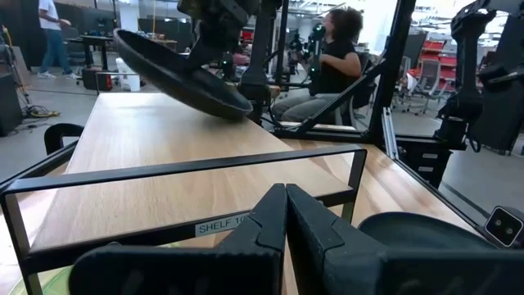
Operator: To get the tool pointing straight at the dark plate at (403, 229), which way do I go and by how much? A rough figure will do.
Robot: Go 19 cm to the right and 19 cm down.
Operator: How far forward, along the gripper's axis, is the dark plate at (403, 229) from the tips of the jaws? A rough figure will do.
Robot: Approximately 23 cm.
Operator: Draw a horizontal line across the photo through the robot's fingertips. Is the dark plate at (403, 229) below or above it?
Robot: In the photo, the dark plate at (403, 229) is below the robot's fingertips.
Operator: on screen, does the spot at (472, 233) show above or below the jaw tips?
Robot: In the 2D image, the spot at (472, 233) is below the jaw tips.
